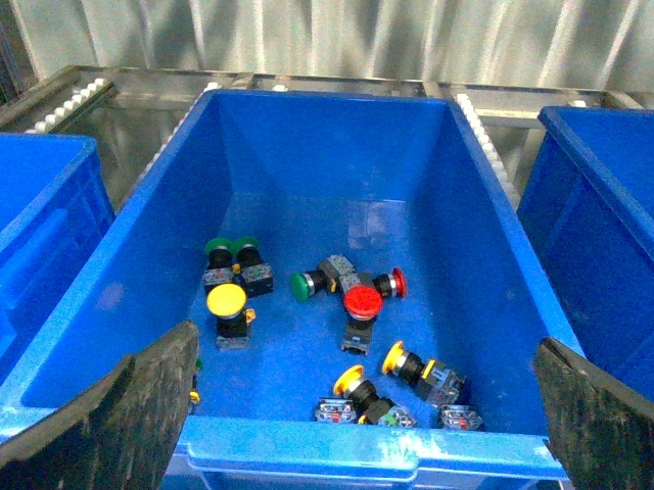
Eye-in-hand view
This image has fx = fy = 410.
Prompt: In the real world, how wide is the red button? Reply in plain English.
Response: The width of the red button is 4.2 centimetres.

